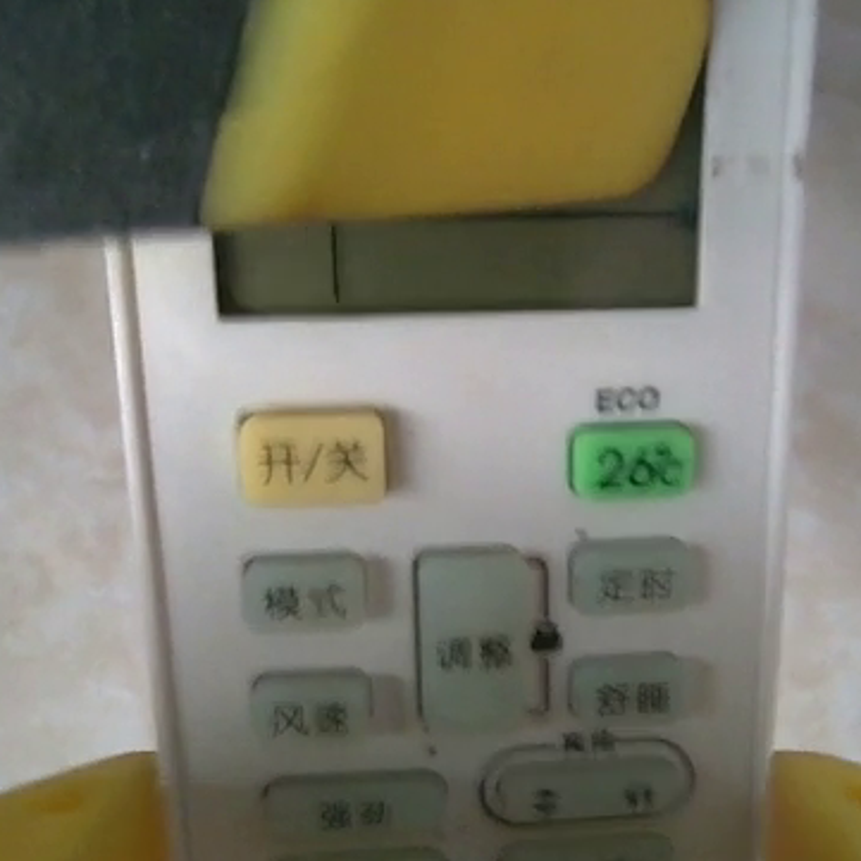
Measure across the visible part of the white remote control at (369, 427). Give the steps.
True size ≈ 5.4 cm
Edge pixels: (127, 412), (784, 453)
Size in the image = sqrt((784 - 127)^2 + (453 - 412)^2) = 658 px
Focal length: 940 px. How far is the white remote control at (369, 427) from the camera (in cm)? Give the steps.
Distance from the camera = focal length * true size / size in the image = 940 * 5.4 / 658 = 7.7 cm
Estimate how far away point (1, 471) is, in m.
0.34
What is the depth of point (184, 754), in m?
0.08
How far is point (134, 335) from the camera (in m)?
0.07
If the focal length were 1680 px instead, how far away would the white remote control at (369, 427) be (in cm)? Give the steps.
Distance from the camera = focal length * true size / size in the image = 1680 * 5.4 / 658 = 13.8 cm
